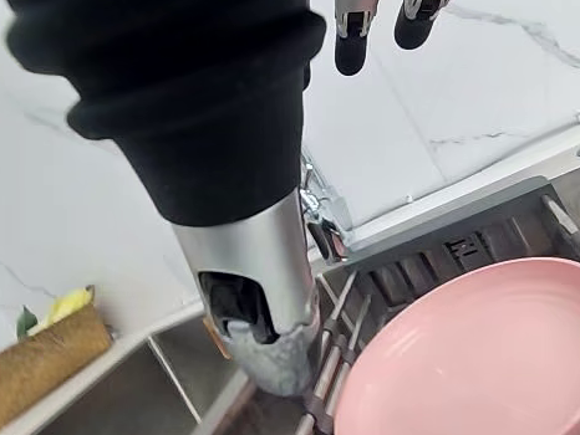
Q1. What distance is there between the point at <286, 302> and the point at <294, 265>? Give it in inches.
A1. 0.3 inches

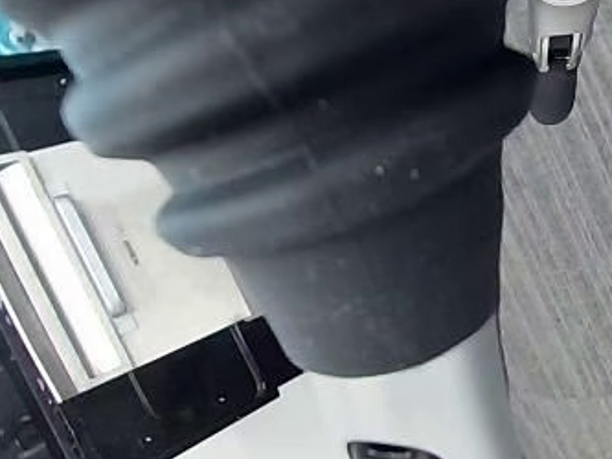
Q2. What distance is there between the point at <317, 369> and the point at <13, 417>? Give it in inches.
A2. 38.0 inches

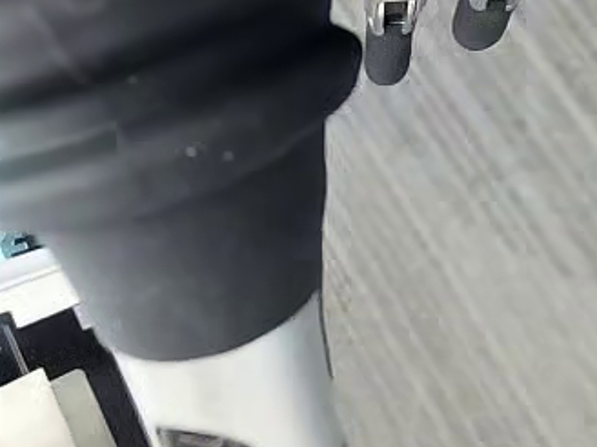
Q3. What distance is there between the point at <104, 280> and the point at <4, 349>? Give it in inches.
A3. 46.7 inches

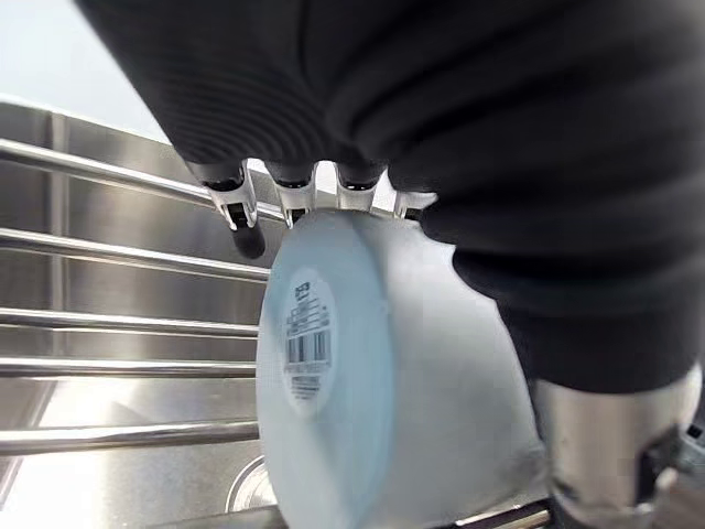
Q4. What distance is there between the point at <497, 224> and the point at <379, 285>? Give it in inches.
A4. 1.2 inches

